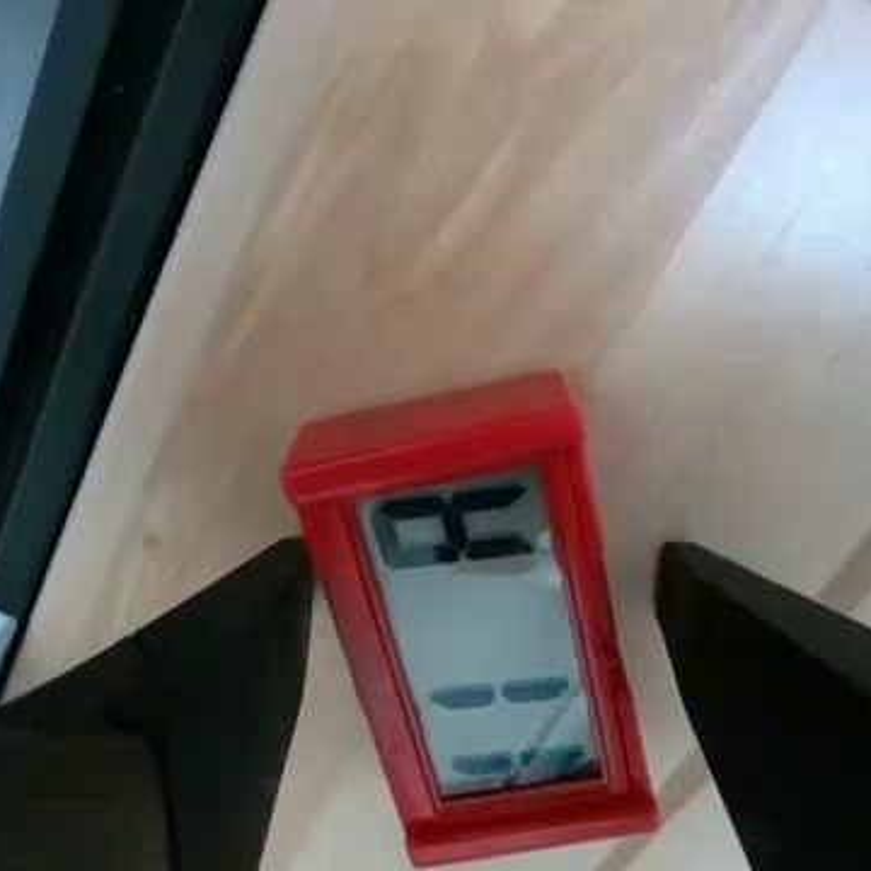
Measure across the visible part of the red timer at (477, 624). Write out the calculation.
Actual span ≈ 3.1 cm
Endpoints: (344, 651), (610, 599)
Span in pixels = √((610 − 344)² + (651 − 599)²) = 271 px
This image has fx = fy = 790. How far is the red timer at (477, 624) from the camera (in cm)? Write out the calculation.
Distance = focal length × actual span / span in pixels = 790 × 3.1 / 271 = 9.0 cm
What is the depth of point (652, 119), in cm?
8.0
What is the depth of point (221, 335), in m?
0.090
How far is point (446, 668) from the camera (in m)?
0.093
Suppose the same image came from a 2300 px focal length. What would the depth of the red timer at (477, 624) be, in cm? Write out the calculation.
Distance = focal length × actual span / span in pixels = 2300 × 3.1 / 271 = 26.3 cm
